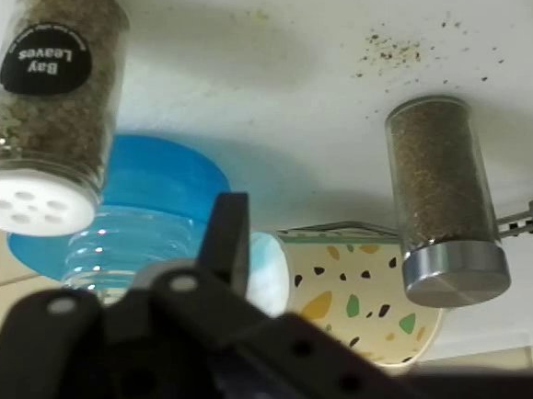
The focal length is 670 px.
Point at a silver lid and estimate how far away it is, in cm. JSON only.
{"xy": [453, 270], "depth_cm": 27.4}
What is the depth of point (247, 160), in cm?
36.2
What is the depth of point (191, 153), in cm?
34.7
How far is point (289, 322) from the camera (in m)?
0.097
